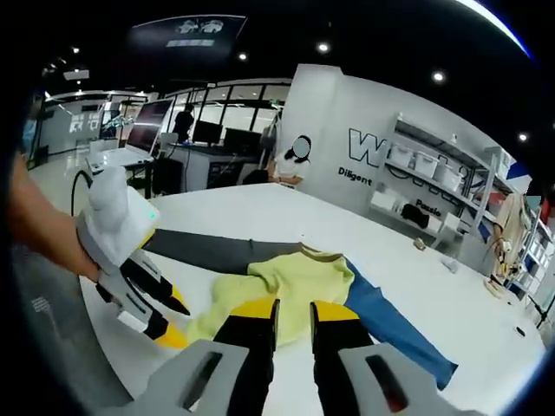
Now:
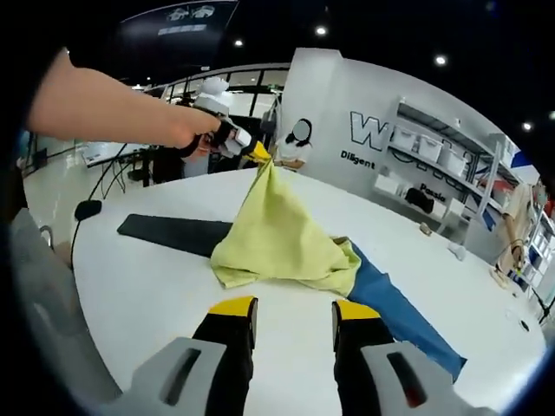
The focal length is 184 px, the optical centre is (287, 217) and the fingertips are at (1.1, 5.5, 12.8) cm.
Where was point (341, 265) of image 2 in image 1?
[335, 280]
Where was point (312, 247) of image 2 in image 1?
[307, 262]
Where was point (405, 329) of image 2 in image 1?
[396, 339]
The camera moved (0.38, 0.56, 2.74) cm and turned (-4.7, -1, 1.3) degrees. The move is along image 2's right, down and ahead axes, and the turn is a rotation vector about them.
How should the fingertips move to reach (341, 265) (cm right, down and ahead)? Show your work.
In image 1: (335, 280)
Lens distortion: small
Without the rotation = (335, 280) rotated by (4.7, 1, -1.3) degrees = (338, 263)
Shift in x = 338 - 341 = -3 px, too small to triangulate
Depth by eye ≈ 34.4 cm
Right of the camera ≈ 10.6 cm
Down from the camera ≈ 9.5 cm
From the fingertips = (right, down, depth) - fingertips = (10.6, 9.5, 34.4) - (1.1, 5.5, 12.8) = (9.5, 4.0, 21.6) cm
Is that point where the fingertips would close? no
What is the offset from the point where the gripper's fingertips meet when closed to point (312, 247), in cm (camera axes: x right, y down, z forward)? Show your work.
In image 1: (307, 262)
Lens distortion: small
Without the rotation = (307, 262) rotated by (4.7, 1, -1.3) degrees = (311, 246)
Shift in x = 311 - 312 = -1 px, too small to triangulate
Depth by eye ≈ 31.0 cm
Right of the camera = (x - centre x) * depth / focal length = (312 - 287) * 31.0 / 184 = 4.2 cm
Down from the camera = (y - centre y) * depth / focal length = (247 - 217) * 31.0 / 184 = 5.1 cm
From the fingertips = (right, down, depth) - fingertips = (4.2, 5.1, 31.0) - (1.1, 5.5, 12.8) = (3.1, -0.4, 18.2) cm
Is that point where the fingertips would close? no
